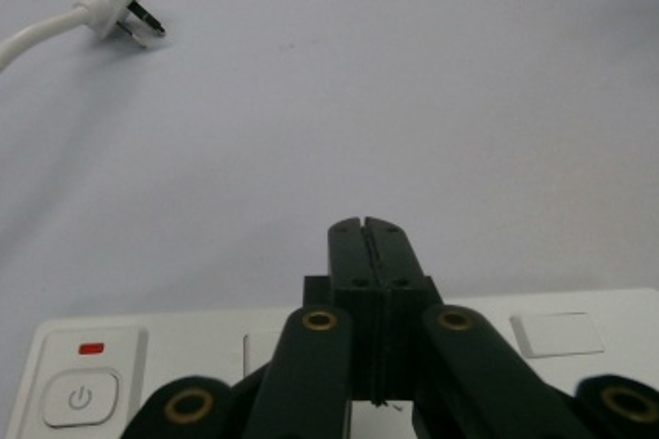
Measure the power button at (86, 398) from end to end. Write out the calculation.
True size ≈ 1.8 cm
Endpoints: (45, 398), (115, 398)
Size in the image = 115 - 45 = 70 px
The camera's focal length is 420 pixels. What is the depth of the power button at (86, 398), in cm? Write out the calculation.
Distance = focal length * true size / size in the image = 420 * 1.8 / 70 = 10.8 cm
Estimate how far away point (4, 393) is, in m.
0.13
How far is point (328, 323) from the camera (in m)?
0.07
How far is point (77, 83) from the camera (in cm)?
21.4
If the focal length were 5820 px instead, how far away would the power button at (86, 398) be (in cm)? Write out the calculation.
Distance = focal length * true size / size in the image = 5820 * 1.8 / 70 = 149.7 cm
